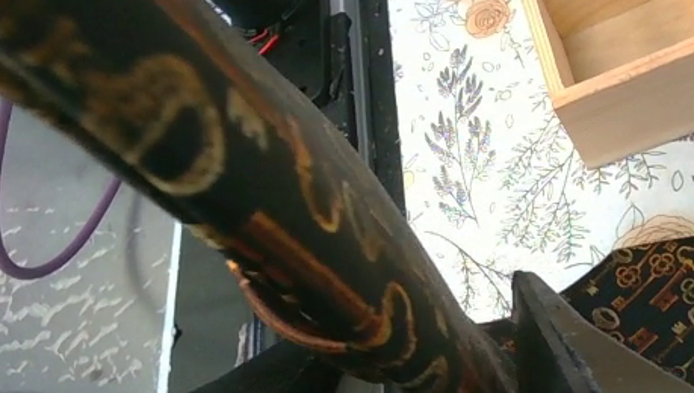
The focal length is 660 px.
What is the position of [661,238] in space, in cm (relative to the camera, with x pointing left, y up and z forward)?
(-12.8, -1.7, 25.0)

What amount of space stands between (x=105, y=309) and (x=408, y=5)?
0.27 m

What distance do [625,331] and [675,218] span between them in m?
0.05

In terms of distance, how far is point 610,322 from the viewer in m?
0.24

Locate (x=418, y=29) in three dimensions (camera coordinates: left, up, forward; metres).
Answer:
(-0.043, 0.099, 0.387)

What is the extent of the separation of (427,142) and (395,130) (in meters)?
0.02

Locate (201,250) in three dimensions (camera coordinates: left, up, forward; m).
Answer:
(0.083, -0.032, 0.403)

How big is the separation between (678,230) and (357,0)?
26.4 centimetres

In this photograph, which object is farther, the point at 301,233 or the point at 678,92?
the point at 678,92

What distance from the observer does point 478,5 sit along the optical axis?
367mm

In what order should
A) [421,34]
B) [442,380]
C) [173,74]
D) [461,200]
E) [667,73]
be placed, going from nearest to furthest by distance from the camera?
[173,74], [442,380], [667,73], [461,200], [421,34]

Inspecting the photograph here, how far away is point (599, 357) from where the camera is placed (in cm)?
8.8

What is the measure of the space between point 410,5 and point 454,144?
4.45 inches

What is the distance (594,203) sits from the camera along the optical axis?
0.899 ft

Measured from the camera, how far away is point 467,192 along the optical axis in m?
0.32

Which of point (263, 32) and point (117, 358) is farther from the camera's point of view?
point (263, 32)

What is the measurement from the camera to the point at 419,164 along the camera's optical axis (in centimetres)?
34.1

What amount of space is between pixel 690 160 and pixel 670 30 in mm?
70

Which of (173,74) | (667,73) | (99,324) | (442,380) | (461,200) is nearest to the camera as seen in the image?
(173,74)

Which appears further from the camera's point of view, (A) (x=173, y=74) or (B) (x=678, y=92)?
(B) (x=678, y=92)

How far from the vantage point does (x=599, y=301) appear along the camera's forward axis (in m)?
0.25

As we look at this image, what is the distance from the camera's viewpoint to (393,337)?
7.6 cm

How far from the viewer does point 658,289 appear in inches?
9.39
